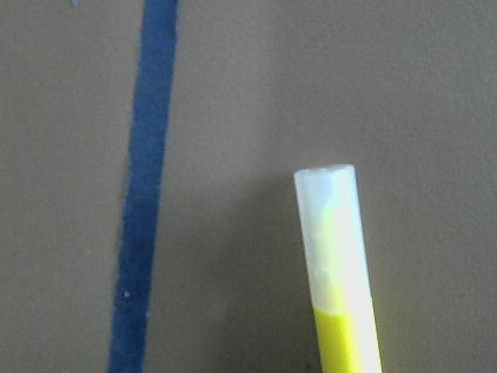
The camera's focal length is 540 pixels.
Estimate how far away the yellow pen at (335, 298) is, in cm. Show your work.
Actual size ~ 1.5 cm
Edges: (312, 302), (370, 294)
Apparent size = sqrt((370 - 312)**2 + (302 - 294)**2) = 59 px
Distance = focal length * actual size / apparent size = 540 * 1.5 / 59 = 13.7 cm
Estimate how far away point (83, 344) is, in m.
0.15
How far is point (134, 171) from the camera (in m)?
0.15
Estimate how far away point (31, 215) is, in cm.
15.2
